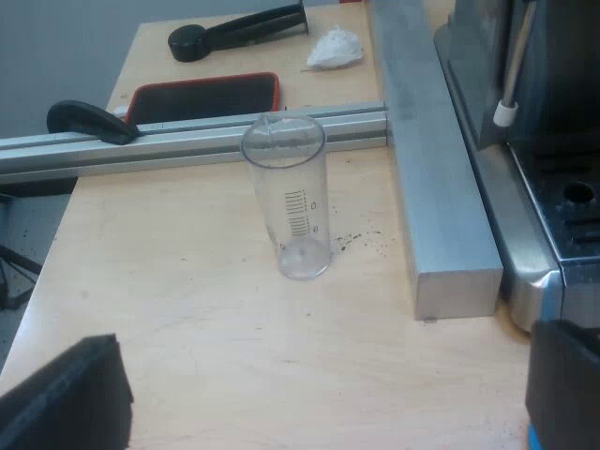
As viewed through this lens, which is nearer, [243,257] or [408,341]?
[408,341]

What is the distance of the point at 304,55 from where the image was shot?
0.61 metres

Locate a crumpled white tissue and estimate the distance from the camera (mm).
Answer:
(335, 47), 580 mm

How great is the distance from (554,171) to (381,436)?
0.676 feet

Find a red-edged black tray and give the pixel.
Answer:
(201, 97)

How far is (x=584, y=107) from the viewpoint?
1.273ft

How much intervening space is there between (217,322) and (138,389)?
0.217 ft

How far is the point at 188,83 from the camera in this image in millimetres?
572

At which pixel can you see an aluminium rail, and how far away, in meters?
(187, 141), 0.492 meters

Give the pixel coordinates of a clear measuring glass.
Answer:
(287,204)

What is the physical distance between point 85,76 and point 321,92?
90.6 cm

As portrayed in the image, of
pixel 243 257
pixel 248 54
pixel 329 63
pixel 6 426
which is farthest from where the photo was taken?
pixel 248 54

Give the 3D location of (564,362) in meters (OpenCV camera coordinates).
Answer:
(0.046, 0.022, 0.102)

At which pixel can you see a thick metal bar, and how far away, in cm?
(436,159), 40.8 cm

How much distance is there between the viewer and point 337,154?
1.644 ft

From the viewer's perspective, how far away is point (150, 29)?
68.8cm

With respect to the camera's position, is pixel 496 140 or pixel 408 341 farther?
pixel 496 140

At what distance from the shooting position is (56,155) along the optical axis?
501 mm

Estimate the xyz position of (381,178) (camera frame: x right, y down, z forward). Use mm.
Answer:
(61, -51, 475)

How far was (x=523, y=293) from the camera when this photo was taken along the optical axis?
1.103ft

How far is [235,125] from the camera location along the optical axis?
503mm

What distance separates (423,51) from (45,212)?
4.606 ft
